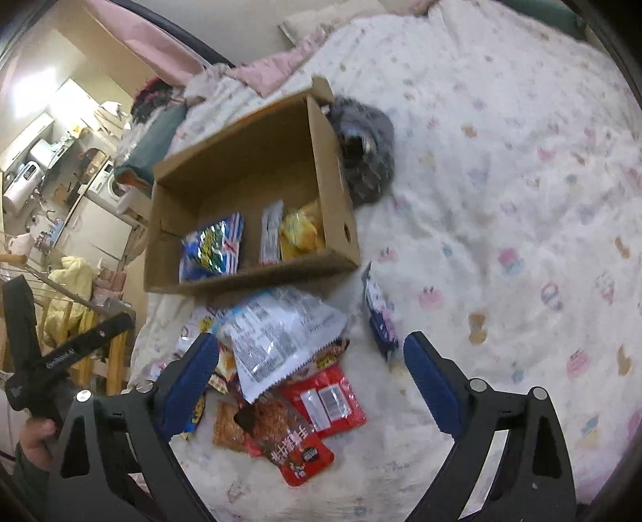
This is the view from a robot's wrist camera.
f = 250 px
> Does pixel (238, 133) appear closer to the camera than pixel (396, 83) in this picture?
Yes
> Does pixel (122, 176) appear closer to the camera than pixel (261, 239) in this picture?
No
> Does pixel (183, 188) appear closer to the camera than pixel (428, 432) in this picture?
No
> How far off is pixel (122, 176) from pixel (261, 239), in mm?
499 mm
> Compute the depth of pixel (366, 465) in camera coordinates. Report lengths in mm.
147 mm
